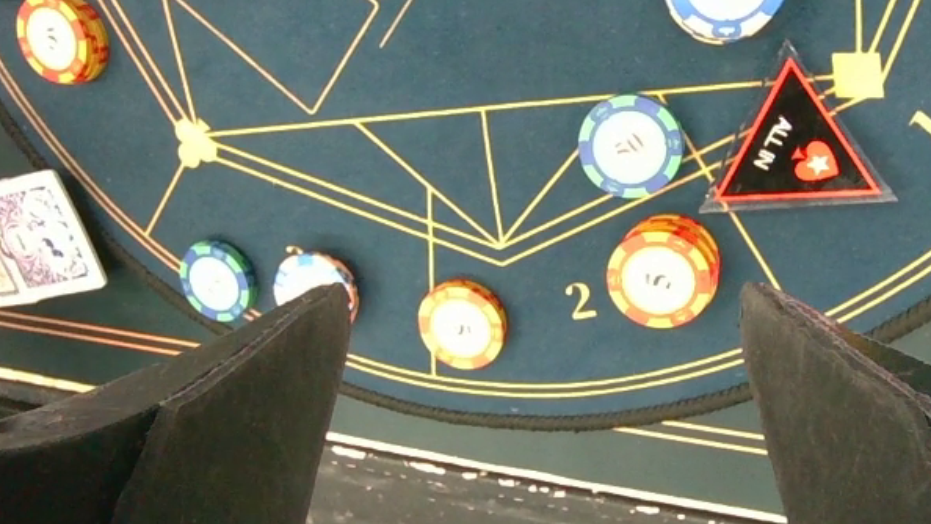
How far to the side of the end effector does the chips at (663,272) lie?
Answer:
Right by 47 mm.
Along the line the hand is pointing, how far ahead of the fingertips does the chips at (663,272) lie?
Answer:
Around 81 mm.
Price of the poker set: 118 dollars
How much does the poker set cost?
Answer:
The poker set costs 118 dollars.
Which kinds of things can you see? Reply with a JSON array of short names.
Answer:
["poker chips", "triangular marker", "playing cards", "game table surface", "gripper fingers"]
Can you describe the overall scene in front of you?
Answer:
I'm looking down at a dark blue game table surface printed with yellow lines, with several round poker chips in stacks or lying on it. There is a triangular marker towards the right and some playing cards at the left edge. Two dark gripper fingers reach in from the lower corners.
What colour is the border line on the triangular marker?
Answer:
The border line on the triangular marker is red.
